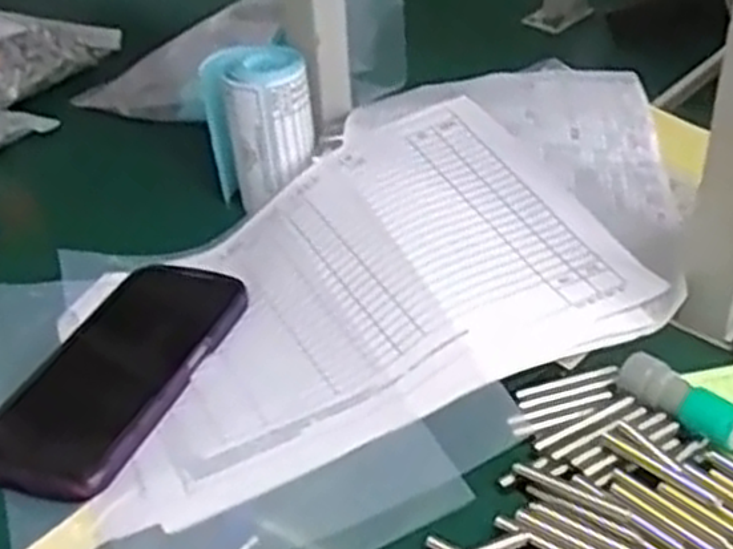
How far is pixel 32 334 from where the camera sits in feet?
1.92

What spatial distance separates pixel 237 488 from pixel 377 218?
19.4 cm

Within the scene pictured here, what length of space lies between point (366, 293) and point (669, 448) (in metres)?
0.18

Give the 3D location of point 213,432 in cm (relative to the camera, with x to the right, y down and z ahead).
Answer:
(-7.7, 8.0, 49.8)

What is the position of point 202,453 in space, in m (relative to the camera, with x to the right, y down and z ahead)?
(-0.080, 0.088, 0.487)

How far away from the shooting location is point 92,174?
887mm

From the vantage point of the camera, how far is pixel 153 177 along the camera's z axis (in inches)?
36.74

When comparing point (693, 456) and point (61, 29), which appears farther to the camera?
point (61, 29)

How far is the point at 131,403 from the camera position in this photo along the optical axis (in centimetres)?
52.3

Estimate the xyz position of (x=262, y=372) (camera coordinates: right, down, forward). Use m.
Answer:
(-0.056, 0.053, 0.531)

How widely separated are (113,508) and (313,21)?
0.33 metres

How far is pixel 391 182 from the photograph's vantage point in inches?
24.12

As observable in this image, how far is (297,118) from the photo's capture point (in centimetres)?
63.3

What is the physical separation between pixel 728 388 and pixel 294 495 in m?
0.23

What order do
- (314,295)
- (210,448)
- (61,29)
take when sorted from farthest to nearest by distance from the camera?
(61,29) → (314,295) → (210,448)

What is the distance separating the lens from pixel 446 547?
0.43 m

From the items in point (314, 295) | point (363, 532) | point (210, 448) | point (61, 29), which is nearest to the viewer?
point (363, 532)

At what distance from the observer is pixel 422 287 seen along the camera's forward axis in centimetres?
54.5

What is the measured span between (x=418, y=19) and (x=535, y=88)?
0.951 feet

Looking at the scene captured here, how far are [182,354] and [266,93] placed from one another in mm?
171

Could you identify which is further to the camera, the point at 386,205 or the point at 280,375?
the point at 386,205

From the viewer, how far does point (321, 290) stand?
56.5cm

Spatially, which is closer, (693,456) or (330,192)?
(693,456)
